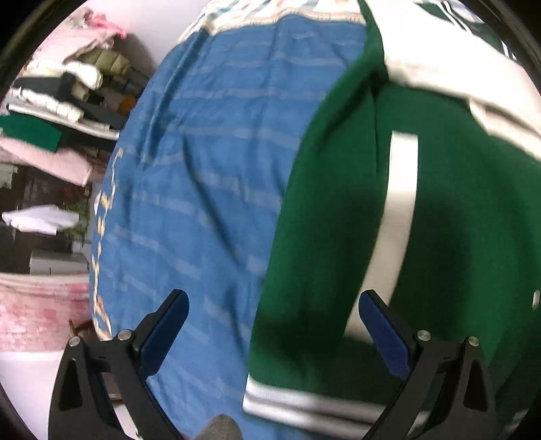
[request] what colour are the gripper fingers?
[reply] Black
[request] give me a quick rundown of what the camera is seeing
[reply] A dark green garment with white stripes and a white section at the top is spread out on a blue fabric surface. Black gripper fingers come in from the bottom edge, and there's a jumble of other fabrics and items off to the left. The view has a round fisheye look with dark corners.
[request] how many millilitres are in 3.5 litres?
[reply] 3.5 litres is 3,500 millilitres.
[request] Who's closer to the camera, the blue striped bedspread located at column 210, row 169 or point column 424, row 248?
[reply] point column 424, row 248
